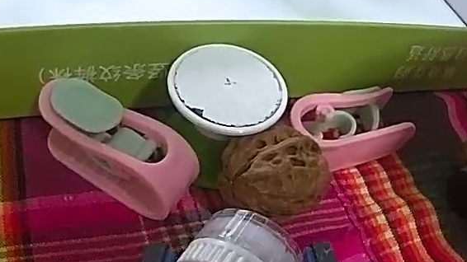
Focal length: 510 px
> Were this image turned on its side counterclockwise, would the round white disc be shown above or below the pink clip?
above
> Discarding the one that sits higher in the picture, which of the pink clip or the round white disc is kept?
the pink clip
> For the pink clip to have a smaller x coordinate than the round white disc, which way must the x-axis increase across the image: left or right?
right
